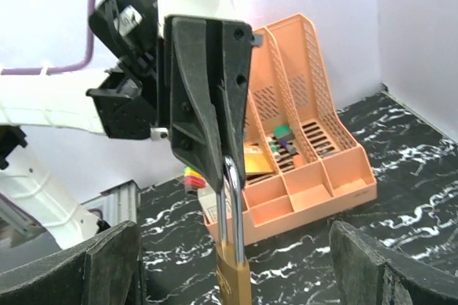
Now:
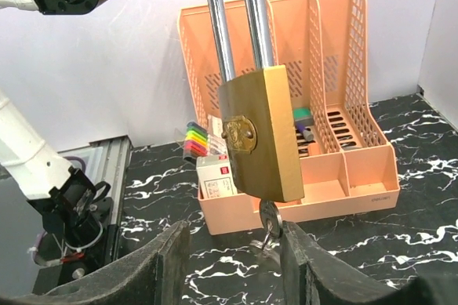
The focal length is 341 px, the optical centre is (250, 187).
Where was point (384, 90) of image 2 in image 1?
[353, 94]
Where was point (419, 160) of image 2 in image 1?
[392, 152]
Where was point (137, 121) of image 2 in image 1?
[139, 165]
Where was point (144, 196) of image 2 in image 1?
[158, 231]
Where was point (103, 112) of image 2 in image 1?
[108, 164]
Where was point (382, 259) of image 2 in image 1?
hidden
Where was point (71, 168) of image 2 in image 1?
[99, 222]
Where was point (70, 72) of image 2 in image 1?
[74, 136]
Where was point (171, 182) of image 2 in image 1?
[179, 214]
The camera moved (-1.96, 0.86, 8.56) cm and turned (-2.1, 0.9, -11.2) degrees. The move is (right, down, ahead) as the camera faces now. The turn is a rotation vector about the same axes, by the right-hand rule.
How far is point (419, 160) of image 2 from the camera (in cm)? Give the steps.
In image 1: (392, 152)
Lens distortion: small
Without the rotation = (392, 152) rotated by (2.1, -0.9, 11.2) degrees = (391, 167)
Disparity in x = 391 - 419 = -28 px
Pixels from centre = 391 - 250 = 141 px
Depth = (focal length * move right - pixels from centre * move ahead) / disparity = (341 * (-1.96) - 141 * 8.56) / (-28) = (-668.36 - 1206.96) / (-28) = -1875.32 / (-28) = 67.0 cm
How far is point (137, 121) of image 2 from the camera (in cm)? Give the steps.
In image 1: (139, 165)
Lens distortion: small
Without the rotation = (139, 165) rotated by (2.1, -0.9, 11.2) degrees = (140, 130)
Disparity in y = 130 - 121 = 9 px, too small to triangulate
Depth by eye ~ 80.8 cm
